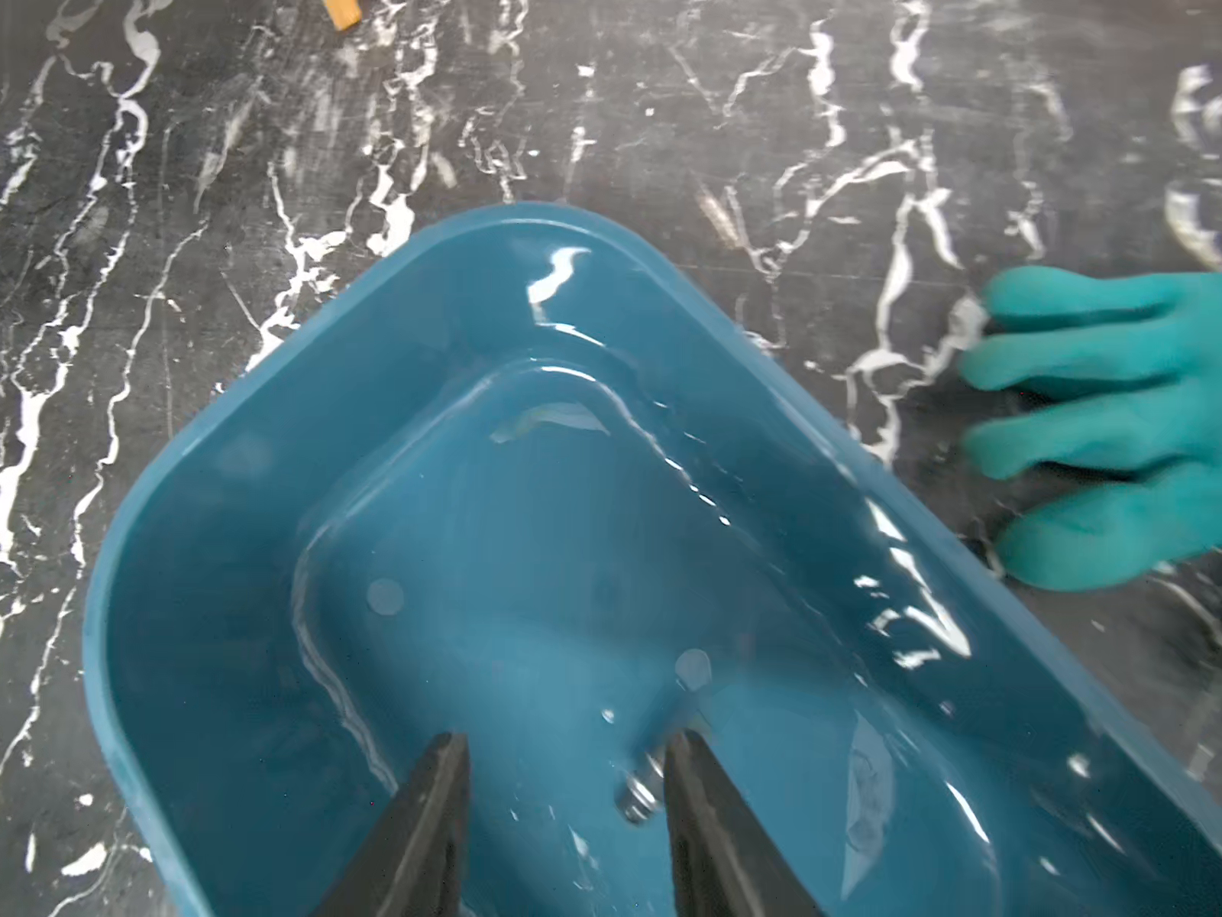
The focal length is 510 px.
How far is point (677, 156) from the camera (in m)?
0.210
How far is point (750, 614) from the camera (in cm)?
16.8
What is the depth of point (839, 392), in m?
0.184
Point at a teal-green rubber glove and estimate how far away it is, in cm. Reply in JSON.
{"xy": [1140, 429], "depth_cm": 15.4}
